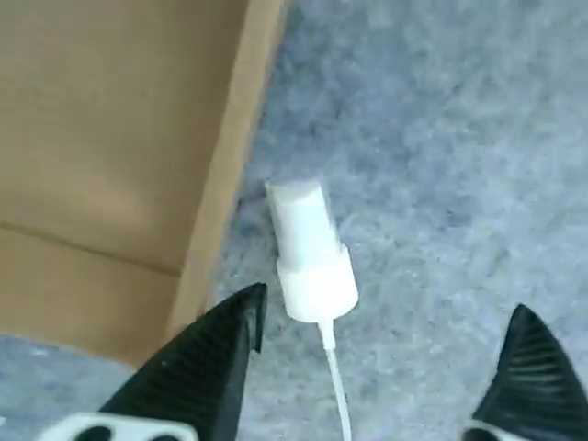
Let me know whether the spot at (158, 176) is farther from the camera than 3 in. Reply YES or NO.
YES.
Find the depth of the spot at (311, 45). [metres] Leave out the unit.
0.111
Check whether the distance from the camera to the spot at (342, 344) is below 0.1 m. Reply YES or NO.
NO.
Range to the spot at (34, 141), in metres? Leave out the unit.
0.122
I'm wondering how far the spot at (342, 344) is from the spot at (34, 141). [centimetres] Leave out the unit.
11.8
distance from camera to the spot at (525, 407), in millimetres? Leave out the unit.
81
